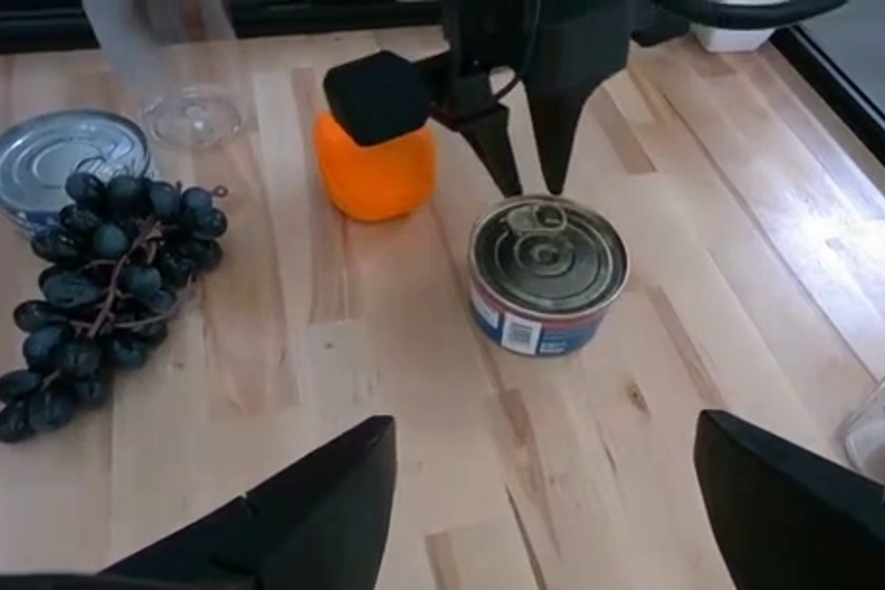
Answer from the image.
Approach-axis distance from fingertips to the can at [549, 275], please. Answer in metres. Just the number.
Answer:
0.212
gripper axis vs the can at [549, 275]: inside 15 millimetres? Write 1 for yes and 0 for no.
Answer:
0
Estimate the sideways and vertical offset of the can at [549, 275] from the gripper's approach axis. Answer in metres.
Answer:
right by 0.013 and down by 0.026
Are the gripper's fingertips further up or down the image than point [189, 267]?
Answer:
down
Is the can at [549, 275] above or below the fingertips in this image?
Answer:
above
